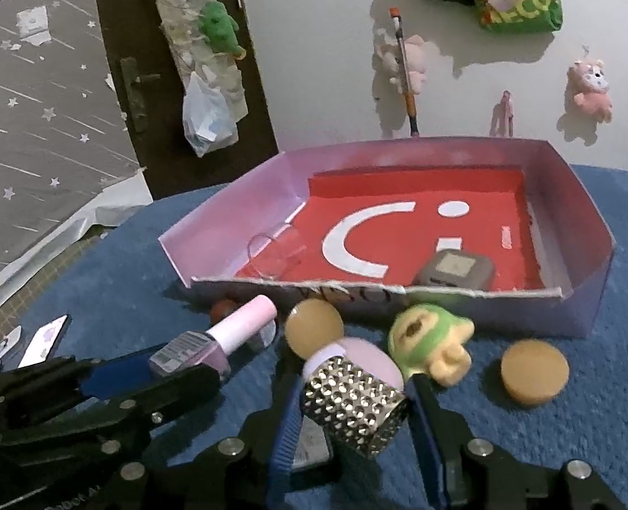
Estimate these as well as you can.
Prompt: farther from camera: the point at (542, 80) or the point at (159, 483)?
Response: the point at (542, 80)

Prompt: camera to the small grey case near (456, 270) distance pls
Give it in centimetres. Write numbers in words.
Response: twenty-one centimetres

Prompt: Report the depth value at the studded tube near (353, 406). Give it in centimetres. Write numbers in words.
Response: ten centimetres

Prompt: How far is the point at (110, 301) from me, looking through this camera (centimetres)? Write numbers in words.
Response: thirty-five centimetres

Prompt: Measure how much further back the point at (344, 170) is relative to the point at (496, 311). Give it in centimetres. Write numbers in words.
Response: twenty-four centimetres

Prompt: Looking at this photo, what's the depth of the point at (184, 385) (centimetres)? Write numbers in words.
Response: thirteen centimetres

